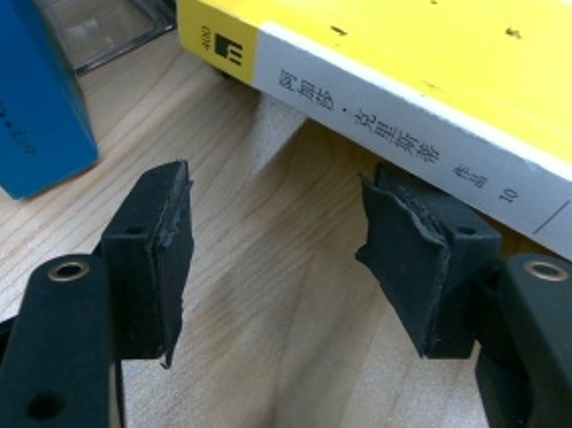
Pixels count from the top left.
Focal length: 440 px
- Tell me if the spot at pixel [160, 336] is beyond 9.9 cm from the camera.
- no
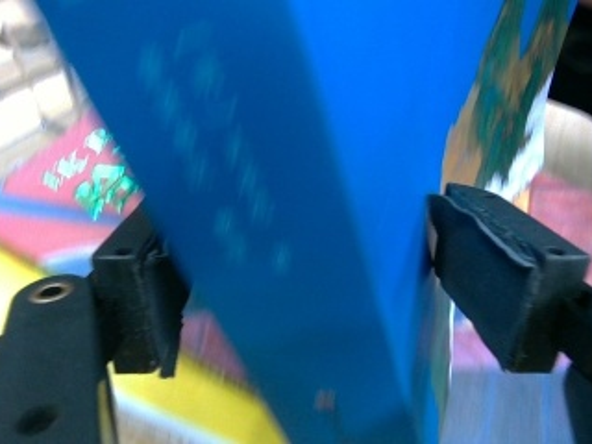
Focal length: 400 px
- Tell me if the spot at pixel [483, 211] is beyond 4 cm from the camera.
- yes
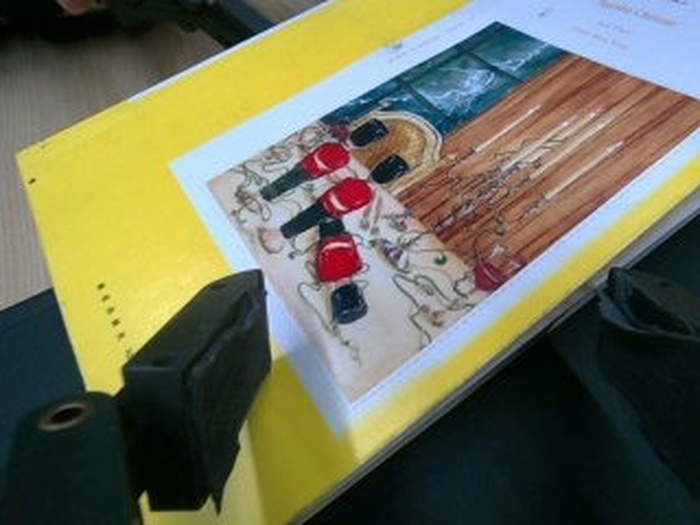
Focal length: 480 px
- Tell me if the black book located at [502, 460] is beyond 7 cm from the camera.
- yes
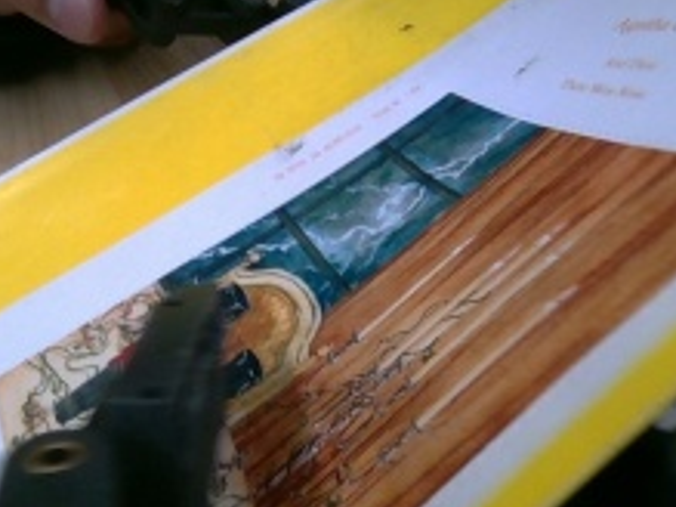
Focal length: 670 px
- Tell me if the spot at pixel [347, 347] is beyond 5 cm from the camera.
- yes
